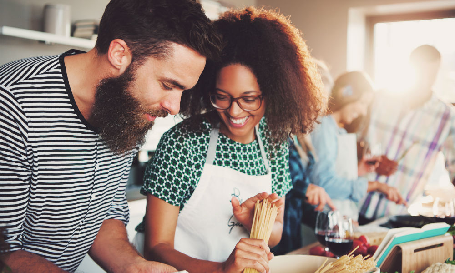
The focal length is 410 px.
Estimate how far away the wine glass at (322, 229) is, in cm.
134.1
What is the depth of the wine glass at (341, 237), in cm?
131.2
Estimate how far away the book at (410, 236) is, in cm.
114.9
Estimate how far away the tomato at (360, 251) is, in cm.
139.7
